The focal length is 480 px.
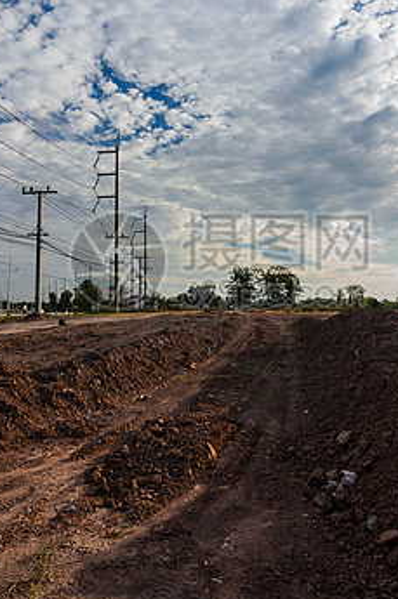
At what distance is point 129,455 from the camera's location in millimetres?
6958

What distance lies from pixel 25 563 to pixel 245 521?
7.20 ft

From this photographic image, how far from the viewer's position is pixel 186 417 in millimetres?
8805

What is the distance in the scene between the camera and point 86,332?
19.6 m

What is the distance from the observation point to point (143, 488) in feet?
20.0

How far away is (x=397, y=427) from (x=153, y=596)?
358 centimetres

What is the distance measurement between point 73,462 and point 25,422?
1.61m

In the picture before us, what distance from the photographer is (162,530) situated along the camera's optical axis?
5092 mm

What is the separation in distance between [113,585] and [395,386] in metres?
4.98

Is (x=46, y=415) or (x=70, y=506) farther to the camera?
(x=46, y=415)

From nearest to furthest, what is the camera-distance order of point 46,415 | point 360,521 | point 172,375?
1. point 360,521
2. point 46,415
3. point 172,375

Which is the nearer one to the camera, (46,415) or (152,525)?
(152,525)

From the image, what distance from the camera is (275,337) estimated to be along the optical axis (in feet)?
76.0

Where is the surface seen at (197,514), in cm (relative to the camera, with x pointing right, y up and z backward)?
(0, -238, -550)

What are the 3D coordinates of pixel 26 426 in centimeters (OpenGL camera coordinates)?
(-278, -207, -816)

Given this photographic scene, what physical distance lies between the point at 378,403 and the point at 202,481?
2.88 metres

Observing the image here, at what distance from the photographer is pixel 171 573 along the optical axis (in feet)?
14.2

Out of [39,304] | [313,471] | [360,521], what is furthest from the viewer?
[39,304]

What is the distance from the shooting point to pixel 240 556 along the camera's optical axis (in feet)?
15.2

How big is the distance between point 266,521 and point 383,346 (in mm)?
5441

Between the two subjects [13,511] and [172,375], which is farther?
[172,375]

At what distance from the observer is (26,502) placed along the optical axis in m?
5.75

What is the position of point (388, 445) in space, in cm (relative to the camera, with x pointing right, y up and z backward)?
(229, -177, -584)
